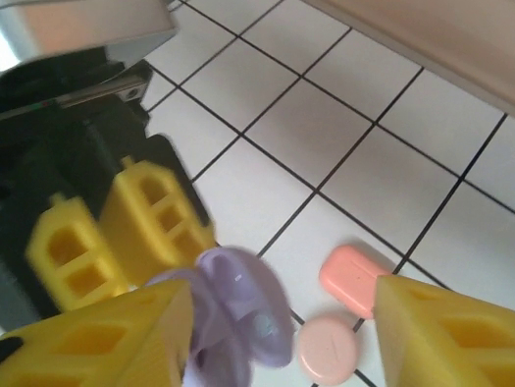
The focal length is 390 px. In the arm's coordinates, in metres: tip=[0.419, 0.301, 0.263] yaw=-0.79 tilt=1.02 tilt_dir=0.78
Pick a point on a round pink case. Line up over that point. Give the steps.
Round pink case: at (326, 346)
Going straight down, the gripper lands at: (284, 323)
Error right in the picture ≈ 0.030 m
Error up in the picture ≈ 0.012 m (as if seen from straight overhead; perspective puts the point's pixel below the landing spot)
Picture right, in the arm's axes = (cos(yaw), sin(yaw)) = (cos(-0.79), sin(-0.79)) = (0.704, -0.710)
Picture up, in the arm's axes = (-sin(yaw), cos(yaw)) = (0.710, 0.704)
Move = error right × picture right + error up × picture up = 0.030 × (0.704, -0.710) + 0.012 × (0.710, 0.704) = (0.030, -0.013) m
New position = tip + move = (0.419, 0.301) + (0.030, -0.013) = (0.449, 0.288) m
Length of the move = √(0.030² + (-0.013)²) = 0.033 m
Lined up to begin with (within 0.02 m)? 0.033 ≥ 0.02, so no
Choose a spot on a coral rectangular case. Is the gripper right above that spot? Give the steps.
Coral rectangular case: at (353, 278)
Going straight down, the gripper lands at: (284, 323)
Error right in the picture ≈ 0.056 m
Error up in the picture ≈ 0.061 m
Picture right, in the arm's axes = (cos(yaw), sin(yaw)) = (cos(-0.79), sin(-0.79)) = (0.704, -0.710)
Picture up, in the arm's axes = (-sin(yaw), cos(yaw)) = (0.710, 0.704)
Move = error right × picture right + error up × picture up = 0.056 × (0.704, -0.710) + 0.061 × (0.710, 0.704) = (0.083, 0.003) m
New position = tip + move = (0.419, 0.301) + (0.083, 0.003) = (0.502, 0.304) m
Length of the move = √(0.083² + 0.003²) = 0.083 m
Lined up (within 0.02 m)? 0.083 ≥ 0.02, so no
